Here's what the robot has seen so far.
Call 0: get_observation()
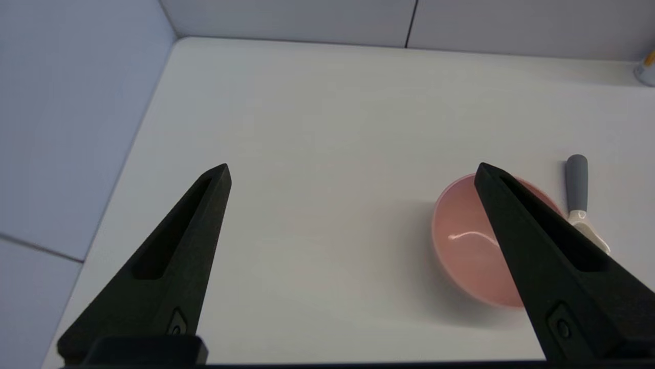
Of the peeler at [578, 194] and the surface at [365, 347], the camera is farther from the peeler at [578, 194].
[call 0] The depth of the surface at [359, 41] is 56 cm.
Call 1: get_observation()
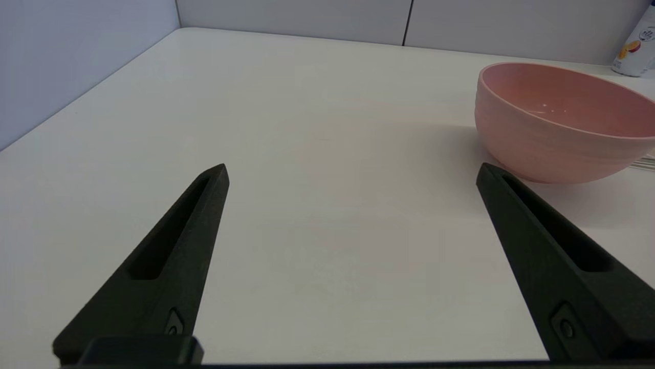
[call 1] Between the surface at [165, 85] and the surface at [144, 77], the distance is 4 cm.
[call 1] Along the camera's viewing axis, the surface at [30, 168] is 27 cm out.
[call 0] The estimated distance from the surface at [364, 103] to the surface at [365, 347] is 34 cm.
